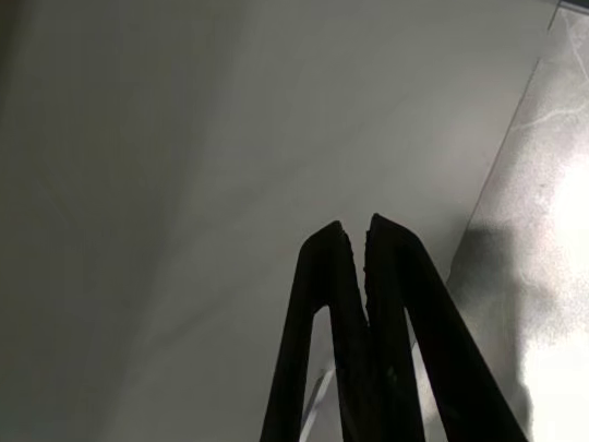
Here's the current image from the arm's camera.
[request] What is the depth value of the surface at 542,243?
A) 37.8cm
B) 8.4cm
C) 80.1cm
D) 17.8cm
[reply] C
[request] i need the depth for the surface at 569,156
A) 79.5cm
B) 52.3cm
C) 22.7cm
D) 34.5cm
[reply] A
[request] Need depth of the surface at 574,426 from the camera.
A) 153.1cm
B) 78.1cm
[reply] B
[request] How long would a straight line from the surface at 535,418 to the surface at 569,156 be?
A) 63.5cm
B) 14.4cm
C) 30.2cm
[reply] C
[request] What's the depth of the surface at 578,323 in this frame?
A) 8.9cm
B) 38.0cm
C) 18.4cm
D) 78.5cm
[reply] D
[request] How far back from the lens is the surface at 520,282?
A) 239.4cm
B) 139.2cm
C) 80.9cm
[reply] C
[request] camera to the surface at 535,418 distance pls
A) 163.0cm
B) 79.5cm
C) 334.0cm
D) 684.7cm
[reply] B
